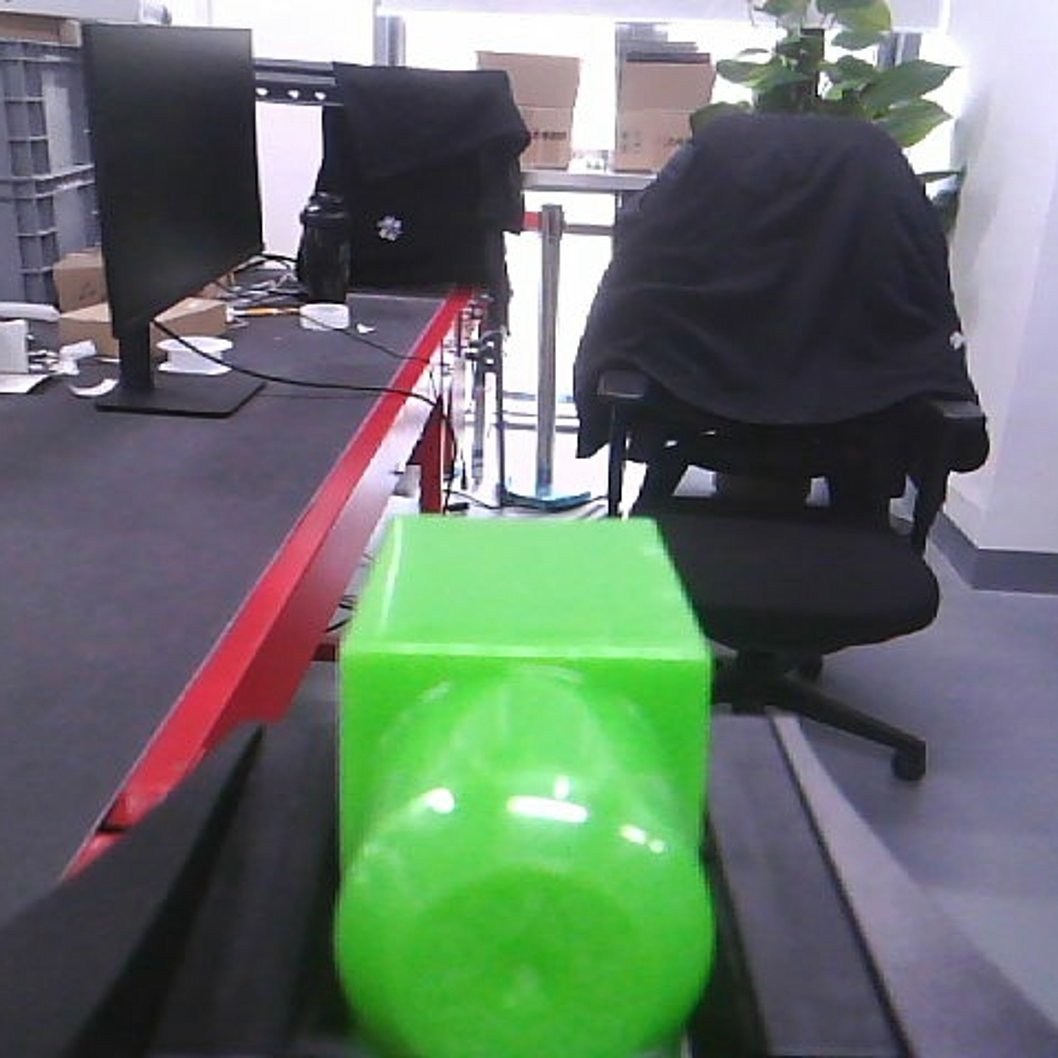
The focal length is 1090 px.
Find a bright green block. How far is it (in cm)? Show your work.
Location: (525, 664)
Endpoints: (338, 786), (706, 786)
Apparent size = 706 - 338 = 368 px
Actual size ~ 3.1 cm
Distance from the camera = focal length * actual size / apparent size = 1090 * 3.1 / 368 = 9.2 cm
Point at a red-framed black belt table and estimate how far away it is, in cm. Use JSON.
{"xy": [16, 598], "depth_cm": 87.9}
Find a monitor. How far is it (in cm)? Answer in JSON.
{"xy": [170, 199], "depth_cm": 127.9}
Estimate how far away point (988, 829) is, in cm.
182.4
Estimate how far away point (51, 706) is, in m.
0.728
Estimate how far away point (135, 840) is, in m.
0.091
